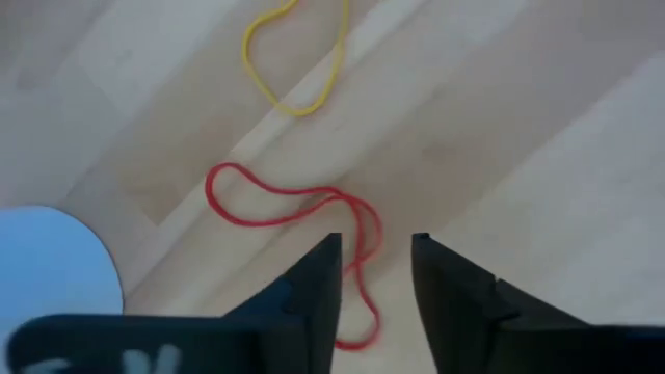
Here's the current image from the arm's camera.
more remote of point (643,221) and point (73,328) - point (643,221)
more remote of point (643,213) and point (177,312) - point (177,312)
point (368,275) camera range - 6.3 inches
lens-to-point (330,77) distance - 6.0 inches
